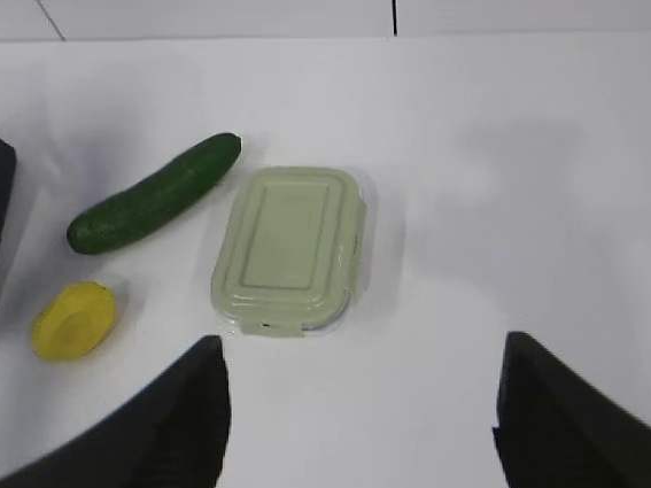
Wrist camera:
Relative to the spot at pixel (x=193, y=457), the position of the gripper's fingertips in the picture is higher.
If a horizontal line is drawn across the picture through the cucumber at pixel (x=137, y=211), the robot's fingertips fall below it.
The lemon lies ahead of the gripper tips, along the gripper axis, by 0.280 meters.
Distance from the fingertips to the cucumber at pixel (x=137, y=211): 0.416 meters.
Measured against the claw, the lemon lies left.
